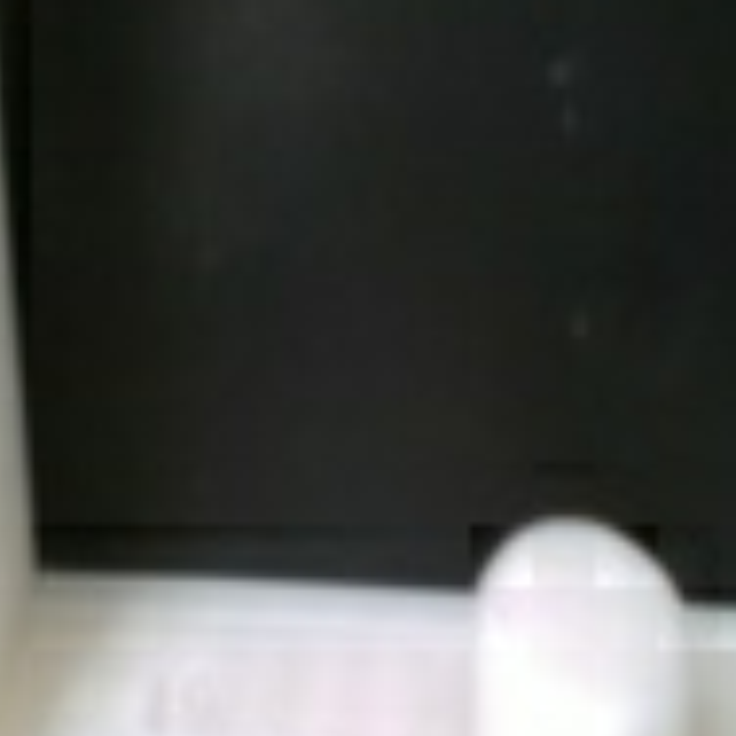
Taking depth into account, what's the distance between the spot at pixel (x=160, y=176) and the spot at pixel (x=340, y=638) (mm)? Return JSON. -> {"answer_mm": 33}
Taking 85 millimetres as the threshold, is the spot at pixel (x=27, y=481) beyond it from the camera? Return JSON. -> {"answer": true}
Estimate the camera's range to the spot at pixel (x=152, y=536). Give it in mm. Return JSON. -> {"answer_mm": 136}
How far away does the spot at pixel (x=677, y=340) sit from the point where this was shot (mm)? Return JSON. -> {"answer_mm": 125}
